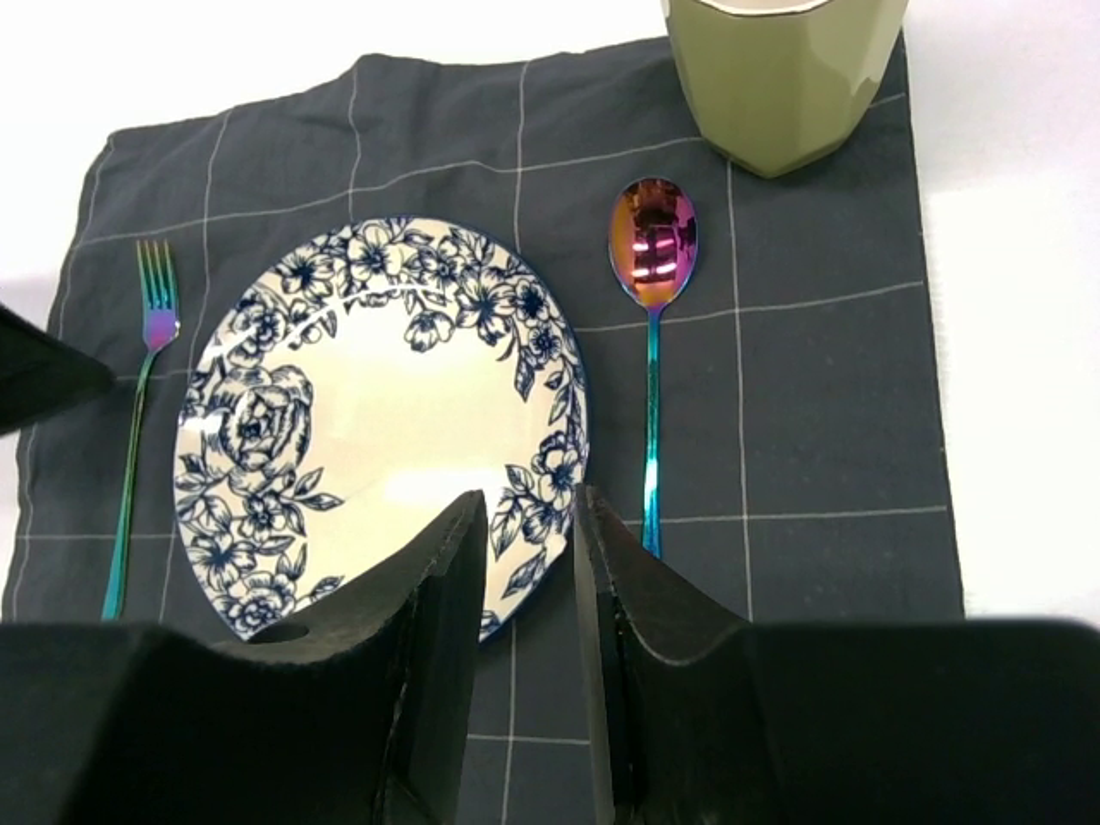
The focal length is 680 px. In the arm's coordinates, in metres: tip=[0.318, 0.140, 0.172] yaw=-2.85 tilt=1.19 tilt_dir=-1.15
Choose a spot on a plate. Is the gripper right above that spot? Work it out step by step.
Plate: at (396, 370)
Spot straight below the gripper: (646, 558)
Offset right in the picture ≈ -0.114 m
Offset up in the picture ≈ 0.093 m
Picture right, in the arm's axes = (cos(yaw), sin(yaw)) = (cos(-2.85), sin(-2.85)) = (-0.958, -0.287)
Picture up, in the arm's axes = (-sin(yaw), cos(yaw)) = (0.287, -0.958)
Move = offset right × picture right + offset up × picture up = -0.114 × (-0.958, -0.287) + 0.093 × (0.287, -0.958) = (0.136, -0.056) m
New position = tip + move = (0.318, 0.140) + (0.136, -0.056) = (0.454, 0.084) m
Distance to move = √(0.136² + (-0.056)²) = 0.147 m
Lined up (within 0.02 m)? 0.147 ≥ 0.02, so no
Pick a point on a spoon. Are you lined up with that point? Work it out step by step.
Spoon: at (650, 239)
Spot straight below the gripper: (646, 558)
Offset right in the picture ≈ 0.013 m
Offset up in the picture ≈ 0.130 m
Picture right, in the arm's axes = (cos(yaw), sin(yaw)) = (cos(-2.85), sin(-2.85)) = (-0.958, -0.287)
Picture up, in the arm's axes = (-sin(yaw), cos(yaw)) = (0.287, -0.958)
Move = offset right × picture right + offset up × picture up = 0.013 × (-0.958, -0.287) + 0.130 × (0.287, -0.958) = (0.025, -0.128) m
New position = tip + move = (0.318, 0.140) + (0.025, -0.128) = (0.343, 0.012) m
Distance to move = √(0.025² + (-0.128)²) = 0.130 m
Lined up (within 0.02 m)? 0.130 ≥ 0.02, so no
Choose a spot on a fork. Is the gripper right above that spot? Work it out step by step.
Fork: at (155, 256)
Spot straight below the gripper: (646, 558)
Offset right in the picture ≈ -0.269 m
Offset up in the picture ≈ 0.177 m
Picture right, in the arm's axes = (cos(yaw), sin(yaw)) = (cos(-2.85), sin(-2.85)) = (-0.958, -0.287)
Picture up, in the arm's axes = (-sin(yaw), cos(yaw)) = (0.287, -0.958)
Move = offset right × picture right + offset up × picture up = -0.269 × (-0.958, -0.287) + 0.177 × (0.287, -0.958) = (0.309, -0.092) m
New position = tip + move = (0.318, 0.140) + (0.309, -0.092) = (0.627, 0.048) m
Distance to move = √(0.309² + (-0.092)²) = 0.322 m
Lined up (within 0.02 m)? 0.322 ≥ 0.02, so no
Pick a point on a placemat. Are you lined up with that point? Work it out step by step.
Placemat: at (808, 502)
Spot straight below the gripper: (646, 558)
Offset right in the picture ≈ 0.065 m
Offset up in the picture ≈ 0.019 m
Picture right, in the arm's axes = (cos(yaw), sin(yaw)) = (cos(-2.85), sin(-2.85)) = (-0.958, -0.287)
Picture up, in the arm's axes = (-sin(yaw), cos(yaw)) = (0.287, -0.958)
Move = offset right × picture right + offset up × picture up = 0.065 × (-0.958, -0.287) + 0.019 × (0.287, -0.958) = (-0.057, -0.037) m
New position = tip + move = (0.318, 0.140) + (-0.057, -0.037) = (0.261, 0.103) m
Distance to move = √((-0.057)² + (-0.037)²) = 0.068 m
Lined up (within 0.02 m)? 0.068 ≥ 0.02, so no
